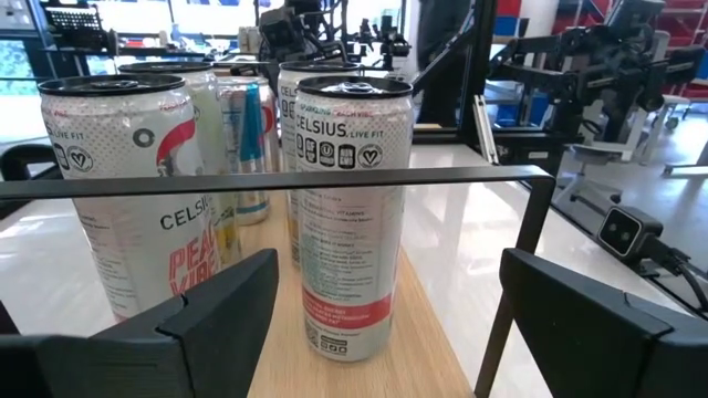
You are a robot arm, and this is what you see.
(1) is the spot at pixel x=462, y=380 behind the spot at pixel x=668, y=292 depth-wise
Solution: no
(2) Assess if the spot at pixel x=646, y=304 is at a larger distance from the camera than the spot at pixel x=343, y=121.
Solution: no
(3) Can you tell me which is farther away, the spot at pixel x=529, y=306 or the spot at pixel x=363, y=210?
Solution: the spot at pixel x=363, y=210
